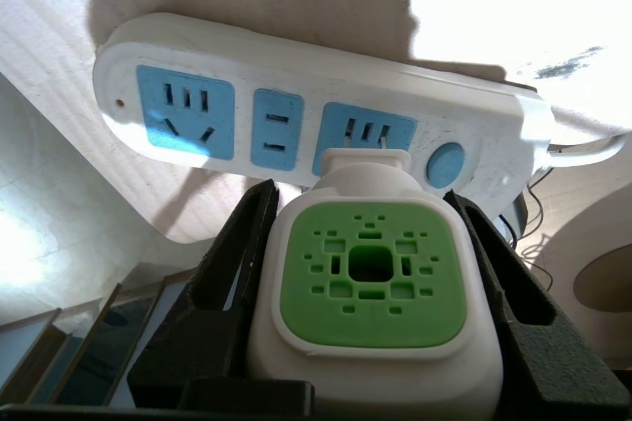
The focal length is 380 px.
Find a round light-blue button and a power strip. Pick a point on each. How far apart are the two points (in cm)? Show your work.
Round light-blue button: pixel (445, 165), depth ≈ 16.2 cm
Power strip: pixel (302, 112), depth ≈ 15.0 cm
Offset in the image plane ≈ 6.3 cm
Depth offset = 16.2 - 15.0 = 1.2 cm
Distance = sqrt(offset in the image plane^2 + depth offset^2) = sqrt(6.3^2 + 1.2^2) = 6.4 cm
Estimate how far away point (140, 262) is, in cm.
158.9
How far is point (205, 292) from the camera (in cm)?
8.6
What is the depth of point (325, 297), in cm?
7.5
